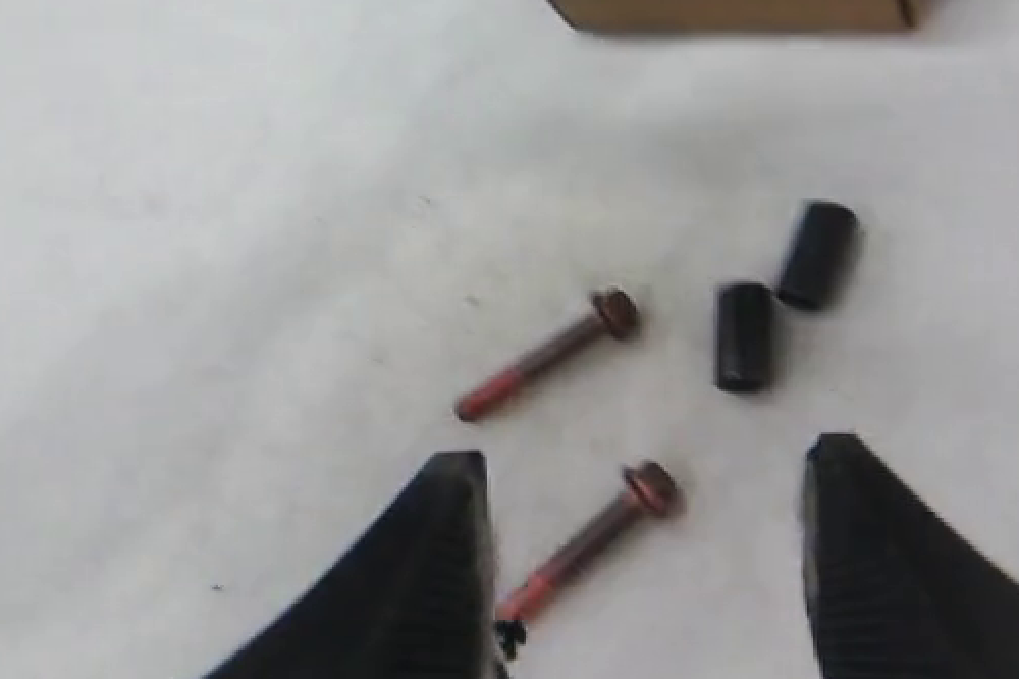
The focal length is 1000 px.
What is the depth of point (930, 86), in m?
0.342
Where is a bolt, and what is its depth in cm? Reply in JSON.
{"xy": [614, 317], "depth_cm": 33.6}
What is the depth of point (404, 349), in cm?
38.0
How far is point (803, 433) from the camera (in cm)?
30.6
